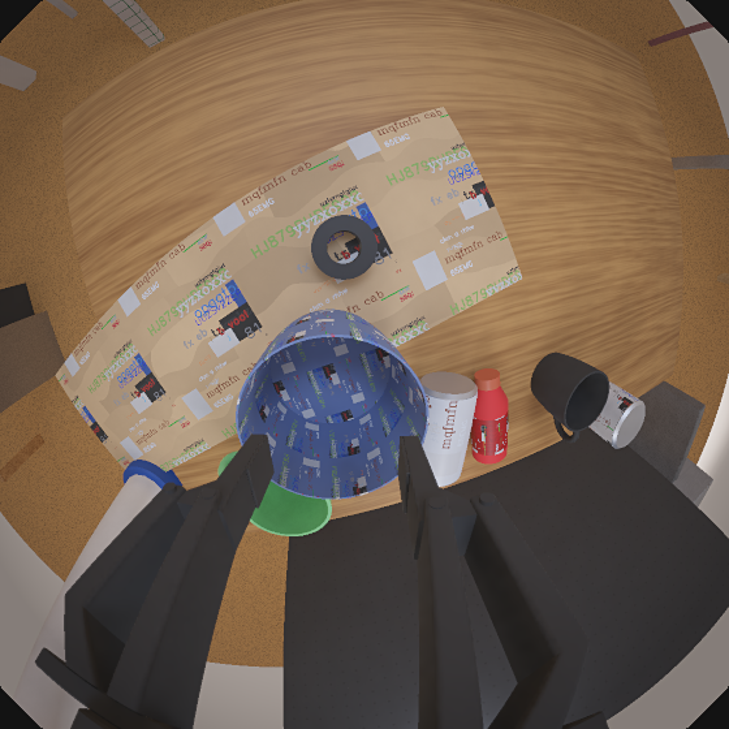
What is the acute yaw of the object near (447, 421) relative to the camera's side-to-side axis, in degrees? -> 89°.
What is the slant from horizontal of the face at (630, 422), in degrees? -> 1°.
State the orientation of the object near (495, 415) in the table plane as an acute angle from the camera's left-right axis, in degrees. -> 76°.
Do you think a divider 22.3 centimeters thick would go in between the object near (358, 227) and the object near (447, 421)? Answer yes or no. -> No.
